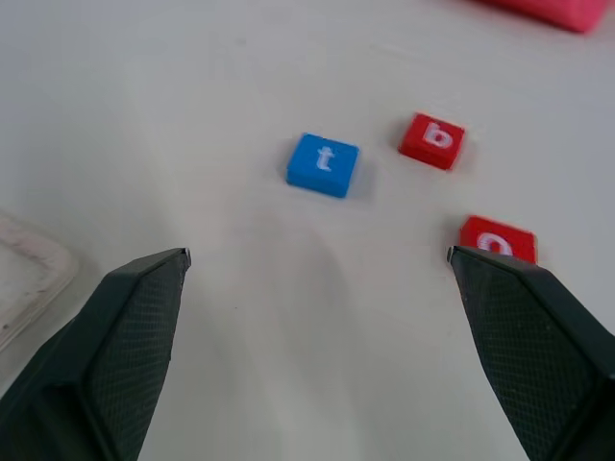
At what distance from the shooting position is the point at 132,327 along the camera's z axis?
0.069 meters

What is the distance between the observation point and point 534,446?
0.068 m

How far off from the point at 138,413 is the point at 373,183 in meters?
0.149

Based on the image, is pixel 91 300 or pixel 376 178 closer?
pixel 91 300

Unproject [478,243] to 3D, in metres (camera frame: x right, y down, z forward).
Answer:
(0.076, 0.006, 0.162)

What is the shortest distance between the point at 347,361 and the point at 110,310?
3.66 inches

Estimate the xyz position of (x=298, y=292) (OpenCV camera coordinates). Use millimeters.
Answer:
(-1, 25, 152)

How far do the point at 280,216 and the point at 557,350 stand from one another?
0.412ft

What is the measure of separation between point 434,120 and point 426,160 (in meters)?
0.027

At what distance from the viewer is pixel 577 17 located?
0.978 ft

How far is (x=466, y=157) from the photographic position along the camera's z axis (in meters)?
0.207

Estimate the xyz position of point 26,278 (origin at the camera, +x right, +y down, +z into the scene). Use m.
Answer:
(-0.101, 0.018, 0.138)

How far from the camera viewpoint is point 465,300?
0.316 ft

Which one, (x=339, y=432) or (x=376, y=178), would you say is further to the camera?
(x=376, y=178)

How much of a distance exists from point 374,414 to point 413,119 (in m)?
0.153

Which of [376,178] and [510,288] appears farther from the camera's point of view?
[376,178]

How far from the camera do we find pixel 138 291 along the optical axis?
0.073 metres

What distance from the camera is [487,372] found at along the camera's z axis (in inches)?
3.31

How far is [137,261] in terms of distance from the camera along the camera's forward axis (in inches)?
3.42

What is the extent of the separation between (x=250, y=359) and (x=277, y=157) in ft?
0.337

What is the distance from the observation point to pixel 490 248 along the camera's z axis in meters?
0.160

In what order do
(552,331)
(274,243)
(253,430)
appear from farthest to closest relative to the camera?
(274,243)
(253,430)
(552,331)

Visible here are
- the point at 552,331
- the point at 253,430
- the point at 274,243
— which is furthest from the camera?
the point at 274,243
